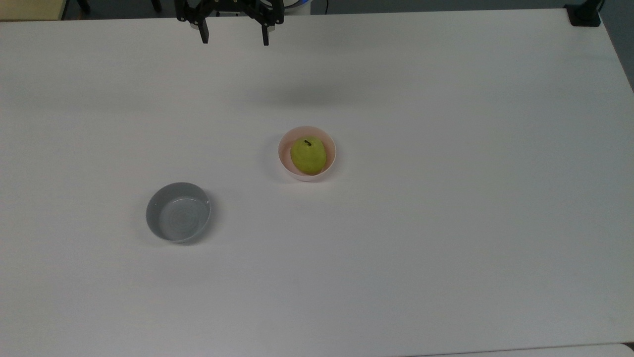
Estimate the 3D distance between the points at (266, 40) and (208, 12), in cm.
9.4
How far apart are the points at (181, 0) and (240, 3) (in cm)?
8.2
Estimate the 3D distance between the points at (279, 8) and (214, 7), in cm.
8.9
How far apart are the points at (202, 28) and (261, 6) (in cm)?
9.4
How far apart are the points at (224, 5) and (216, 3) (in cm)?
1.5
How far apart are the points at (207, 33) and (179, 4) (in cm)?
7.5
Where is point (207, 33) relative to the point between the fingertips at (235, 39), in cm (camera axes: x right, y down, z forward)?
-4.3, -0.8, -0.2
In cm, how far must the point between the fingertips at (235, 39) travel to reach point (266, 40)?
5.1
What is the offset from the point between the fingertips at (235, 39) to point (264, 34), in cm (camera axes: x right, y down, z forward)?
4.7, 0.0, -2.4
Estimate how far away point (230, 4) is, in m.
0.608
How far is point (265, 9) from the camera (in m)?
0.638
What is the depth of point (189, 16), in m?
0.633
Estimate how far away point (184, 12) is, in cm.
62.0
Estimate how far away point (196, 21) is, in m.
0.634
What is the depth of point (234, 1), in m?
0.592
